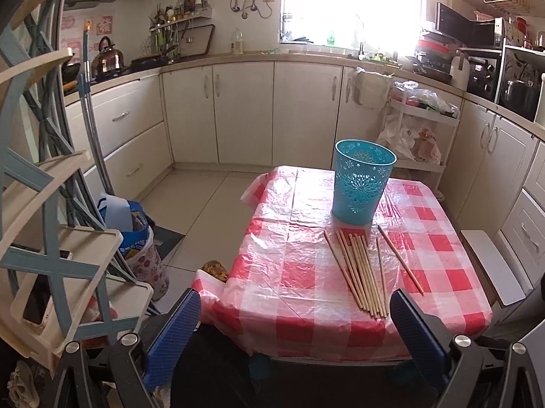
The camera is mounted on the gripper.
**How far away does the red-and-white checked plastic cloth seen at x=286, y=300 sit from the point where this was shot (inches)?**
around 13.8 inches

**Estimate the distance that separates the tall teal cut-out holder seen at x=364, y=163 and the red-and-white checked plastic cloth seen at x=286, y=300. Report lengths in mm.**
around 277 millimeters

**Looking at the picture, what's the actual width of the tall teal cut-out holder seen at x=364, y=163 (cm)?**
around 10.8 centimeters

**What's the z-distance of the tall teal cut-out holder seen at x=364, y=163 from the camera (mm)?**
around 409 millimeters

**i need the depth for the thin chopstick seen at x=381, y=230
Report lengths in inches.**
around 19.8 inches

